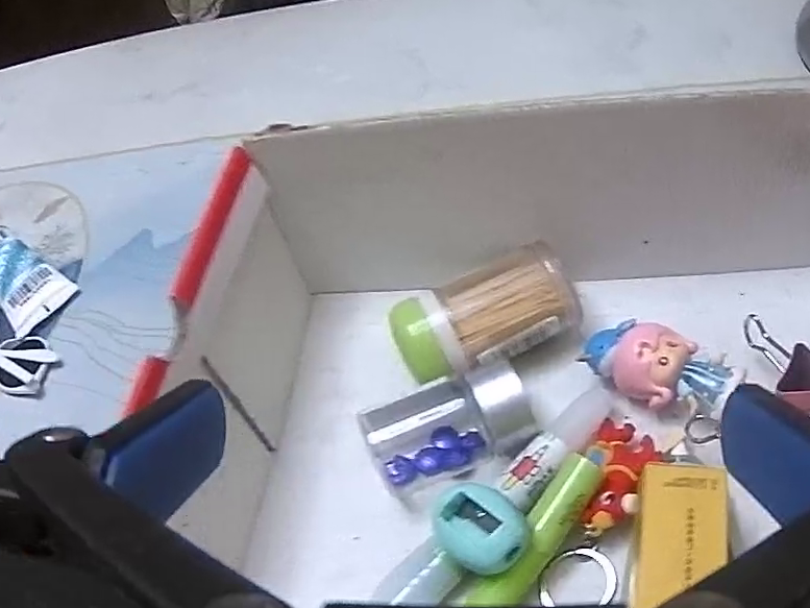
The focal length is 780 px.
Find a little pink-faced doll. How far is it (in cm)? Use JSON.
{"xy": [646, 361], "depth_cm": 32.7}
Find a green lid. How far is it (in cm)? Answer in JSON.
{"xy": [409, 323], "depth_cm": 34.7}
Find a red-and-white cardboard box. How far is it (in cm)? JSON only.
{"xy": [692, 215], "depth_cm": 36.3}
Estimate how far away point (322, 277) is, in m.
0.419
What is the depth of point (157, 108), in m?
0.618
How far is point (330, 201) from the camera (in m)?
0.379
